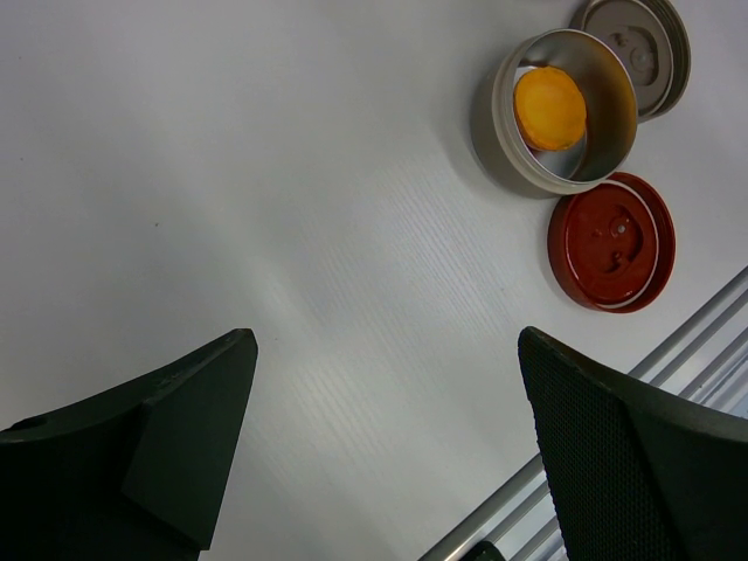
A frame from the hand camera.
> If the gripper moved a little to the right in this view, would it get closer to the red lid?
Yes
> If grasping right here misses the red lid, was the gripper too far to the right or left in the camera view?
Left
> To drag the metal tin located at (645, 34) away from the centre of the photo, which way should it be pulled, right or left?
Right
